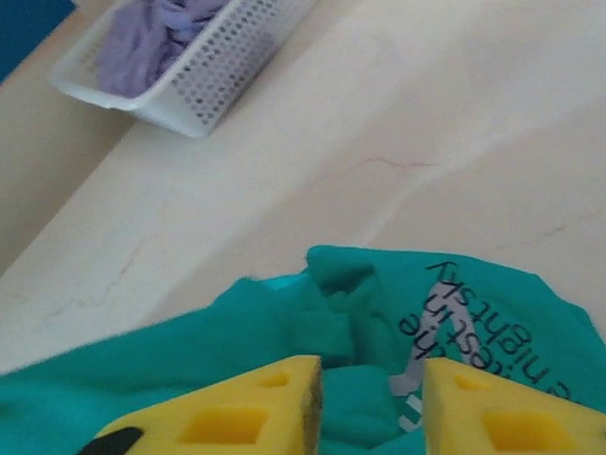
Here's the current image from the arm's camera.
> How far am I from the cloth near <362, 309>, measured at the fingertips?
About 216 mm.
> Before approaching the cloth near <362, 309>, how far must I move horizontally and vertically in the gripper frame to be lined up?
Left: 6 mm and down: 124 mm.
